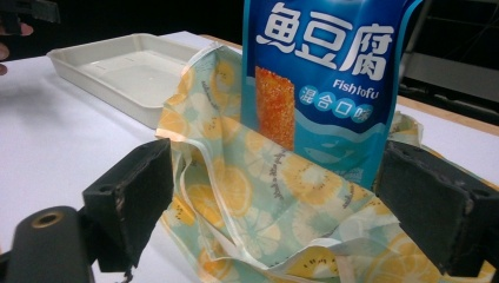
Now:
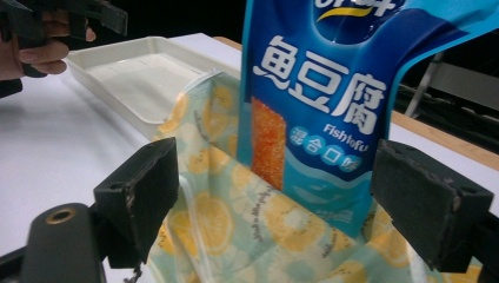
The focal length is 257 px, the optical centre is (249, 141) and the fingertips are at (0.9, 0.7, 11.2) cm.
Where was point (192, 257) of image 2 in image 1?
[211, 225]
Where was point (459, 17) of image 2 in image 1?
out of view
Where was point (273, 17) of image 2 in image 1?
out of view
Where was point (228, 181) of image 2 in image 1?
[242, 146]
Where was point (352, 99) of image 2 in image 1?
[359, 51]
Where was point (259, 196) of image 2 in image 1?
[275, 157]
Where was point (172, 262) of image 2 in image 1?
[192, 231]
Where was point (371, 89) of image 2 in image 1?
[378, 36]
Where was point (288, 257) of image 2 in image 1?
[311, 211]
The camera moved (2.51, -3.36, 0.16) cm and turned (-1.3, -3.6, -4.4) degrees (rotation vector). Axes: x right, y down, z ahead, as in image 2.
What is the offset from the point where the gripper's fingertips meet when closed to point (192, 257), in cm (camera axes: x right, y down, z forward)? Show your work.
Same point in image 1: (211, 225)
Lens distortion: small
With the camera's turn undone = (211, 225) rotated by (1.3, 3.6, 4.4) degrees = (222, 215)
Shift in y = 215 - 257 = -42 px
Pixels from centre = 215 - 141 = 74 px
Depth = (focal length × move down - pixels from centre × move ahead) / shift = (257 × (-3.36) - 74 × 0.16) / (-42) = (-863.52 - 11.84) / (-42) = -875.36 / (-42) = 20.8 cm
Right of the camera = (x - centre x) × depth / focal length = (192 - 249) × 20.8 / 257 = -4.6 cm
Down from the camera = (y - centre y) × depth / focal length = (257 - 141) × 20.8 / 257 = 9.4 cm
From the fingertips = (right, down, depth) - fingertips = (-4.6, 9.4, 20.8) - (0.9, 0.7, 11.2) = (-5.5, 8.7, 9.6) cm
Would closing now pinch that exact spot? no
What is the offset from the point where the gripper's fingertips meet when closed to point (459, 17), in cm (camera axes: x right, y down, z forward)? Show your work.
Same point in image 1: out of view, so can't triangulate
Depth by eye ≈ 13.3 cm
Right of the camera ≈ 11.0 cm
Down from the camera ≈ -6.5 cm
From the fingertips = (right, down, depth) - fingertips = (11.0, -6.5, 13.3) - (0.9, 0.7, 11.2) = (10.1, -7.2, 2.1) cm
Would closing now pinch that exact spot? no
